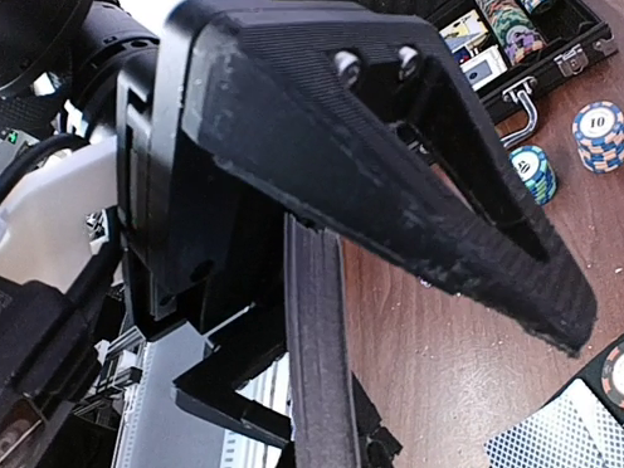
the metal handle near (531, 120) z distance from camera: 12.4 inches
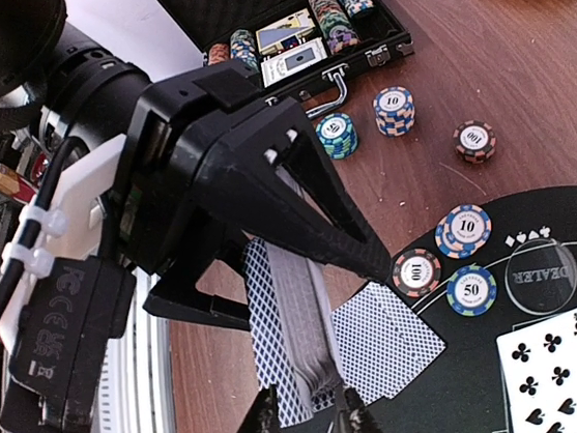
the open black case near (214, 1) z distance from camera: 19.1 inches
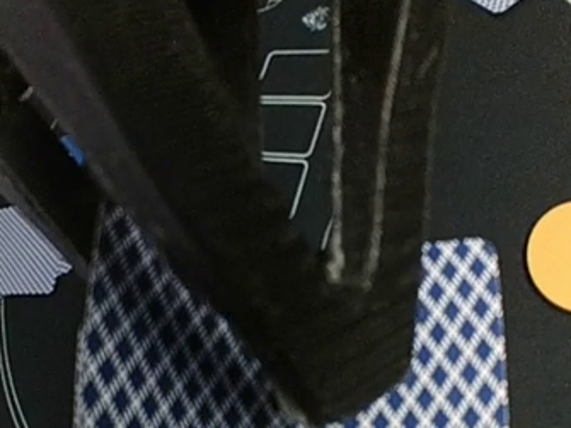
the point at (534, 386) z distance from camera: 7.9 inches
